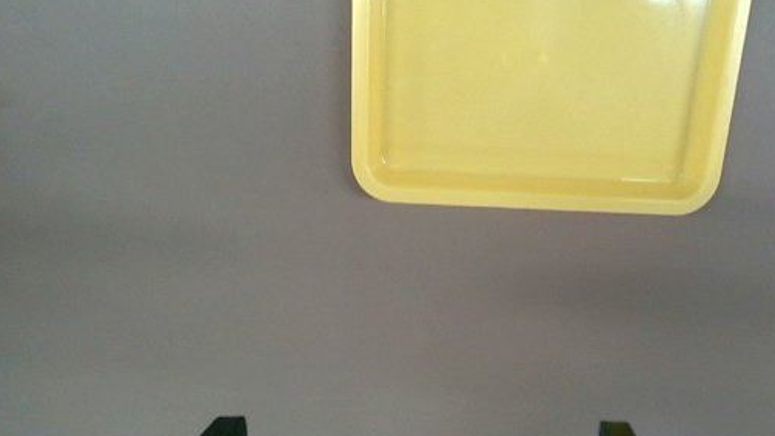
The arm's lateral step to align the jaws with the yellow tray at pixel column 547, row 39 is 8.5 cm to the right.
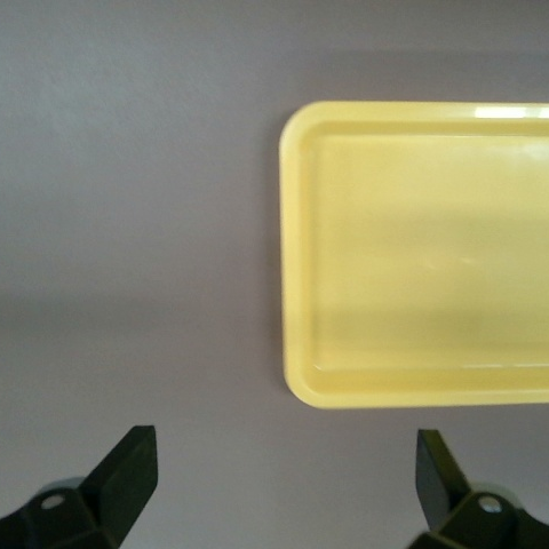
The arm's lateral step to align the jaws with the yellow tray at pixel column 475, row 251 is 15.4 cm to the right.
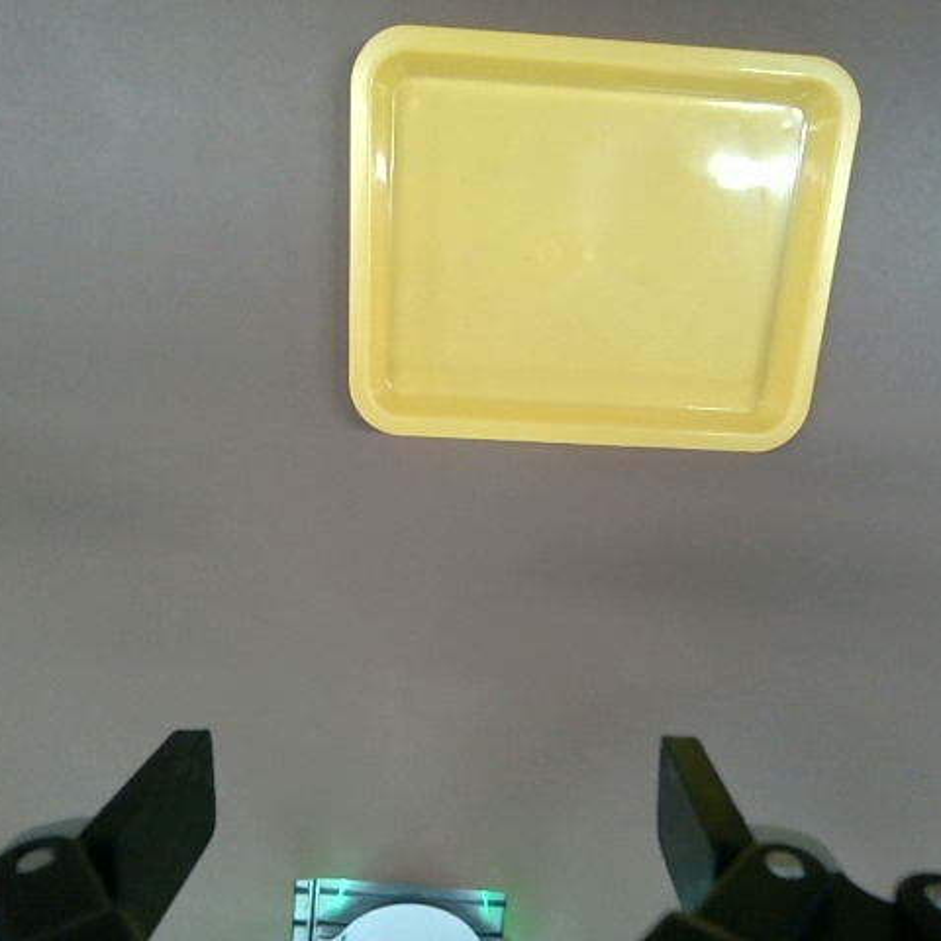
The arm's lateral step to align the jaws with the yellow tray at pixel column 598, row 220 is 8.9 cm to the right.
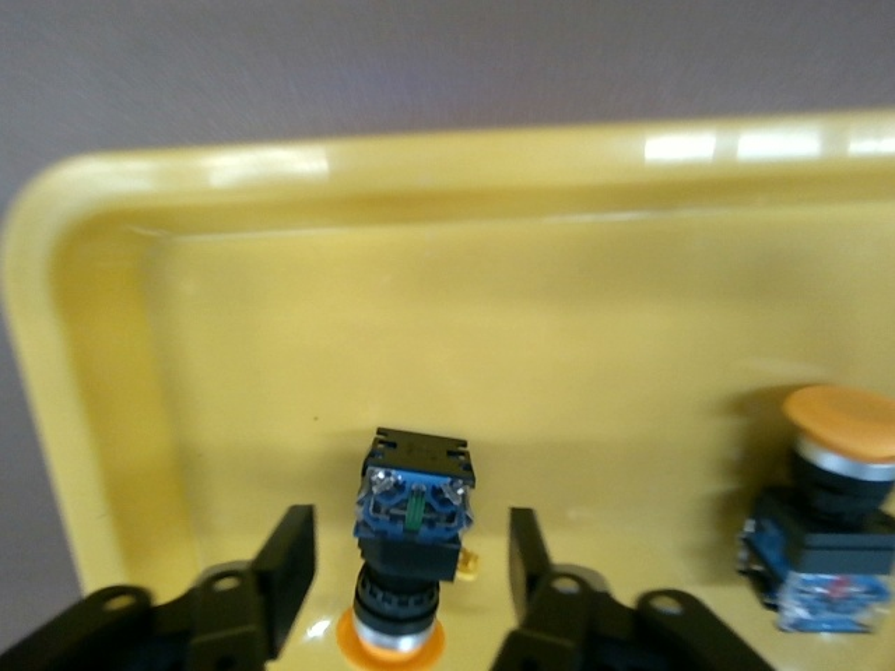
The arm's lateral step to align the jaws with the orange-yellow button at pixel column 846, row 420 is 13.8 cm to the right.
